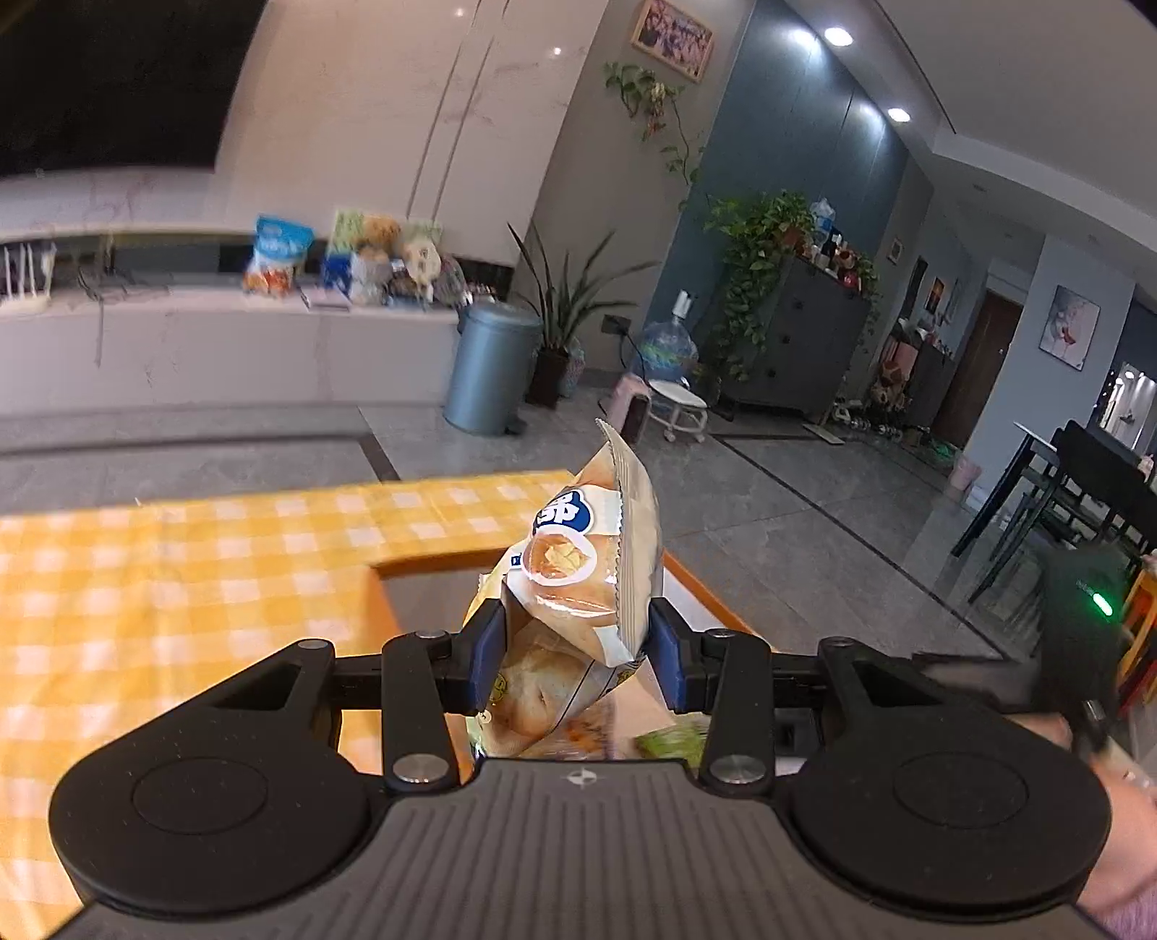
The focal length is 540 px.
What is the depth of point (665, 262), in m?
2.35
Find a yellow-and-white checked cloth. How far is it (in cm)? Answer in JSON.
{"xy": [126, 612], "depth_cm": 28.5}
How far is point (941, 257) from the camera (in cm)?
393.9
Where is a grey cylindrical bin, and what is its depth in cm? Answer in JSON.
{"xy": [500, 338], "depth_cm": 159.0}
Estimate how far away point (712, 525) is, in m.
1.64
